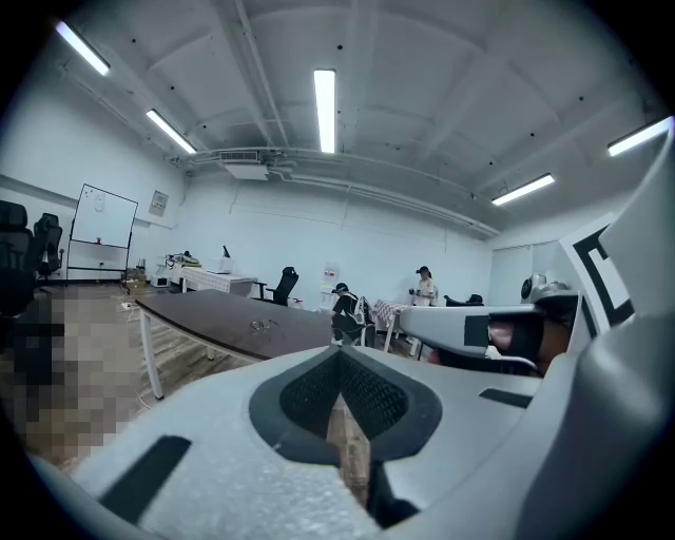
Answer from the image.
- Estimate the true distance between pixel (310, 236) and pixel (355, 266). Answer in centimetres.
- Approximately 108.7 centimetres.
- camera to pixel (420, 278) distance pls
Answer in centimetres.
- Around 318.0 centimetres.
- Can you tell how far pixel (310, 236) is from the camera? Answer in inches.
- It's about 124.6 inches away.
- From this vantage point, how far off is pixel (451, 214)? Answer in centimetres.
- Looks like 270.7 centimetres.
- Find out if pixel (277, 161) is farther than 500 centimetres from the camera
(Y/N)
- N
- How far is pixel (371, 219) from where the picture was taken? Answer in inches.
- Depth: 127.5 inches.
